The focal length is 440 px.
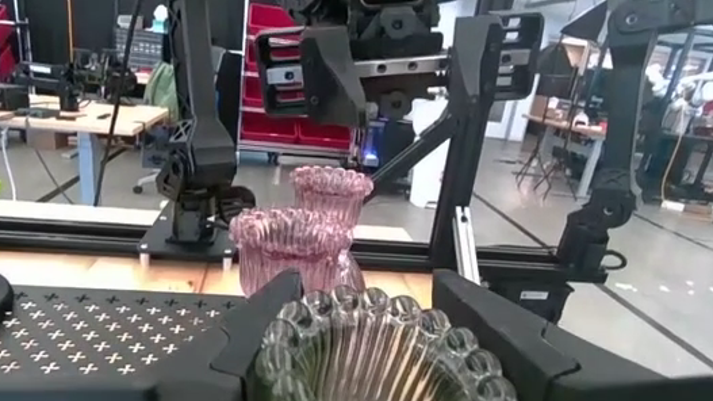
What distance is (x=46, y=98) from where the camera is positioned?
1859 mm

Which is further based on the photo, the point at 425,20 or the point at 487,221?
the point at 487,221

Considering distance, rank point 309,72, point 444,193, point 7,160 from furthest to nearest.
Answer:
1. point 7,160
2. point 444,193
3. point 309,72

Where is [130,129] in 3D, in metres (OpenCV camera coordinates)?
(-0.905, -0.284, 1.705)

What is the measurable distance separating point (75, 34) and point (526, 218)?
4450mm

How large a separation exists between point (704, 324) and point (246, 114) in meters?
3.704

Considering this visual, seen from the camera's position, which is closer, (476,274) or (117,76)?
(476,274)

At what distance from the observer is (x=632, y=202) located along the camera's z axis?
648 millimetres

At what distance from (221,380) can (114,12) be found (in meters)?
5.021

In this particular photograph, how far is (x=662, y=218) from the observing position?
4.455 m

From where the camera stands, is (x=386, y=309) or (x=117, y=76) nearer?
(x=386, y=309)

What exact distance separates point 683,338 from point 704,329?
8.39 inches

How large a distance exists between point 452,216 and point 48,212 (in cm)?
62.6

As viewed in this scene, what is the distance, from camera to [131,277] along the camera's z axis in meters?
0.511

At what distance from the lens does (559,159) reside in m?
4.533

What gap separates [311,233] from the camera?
0.135 m

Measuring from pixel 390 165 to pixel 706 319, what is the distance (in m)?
2.766

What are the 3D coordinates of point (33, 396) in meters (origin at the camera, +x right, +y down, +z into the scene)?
(-0.026, 0.016, 0.033)

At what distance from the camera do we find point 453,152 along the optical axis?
605mm

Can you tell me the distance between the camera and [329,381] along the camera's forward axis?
0.247 feet

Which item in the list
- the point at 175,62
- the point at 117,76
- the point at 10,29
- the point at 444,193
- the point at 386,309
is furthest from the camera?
the point at 10,29

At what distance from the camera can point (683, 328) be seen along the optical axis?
7.698 ft

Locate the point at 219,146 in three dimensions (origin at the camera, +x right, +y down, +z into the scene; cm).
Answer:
(-17.5, -6.8, 55.2)
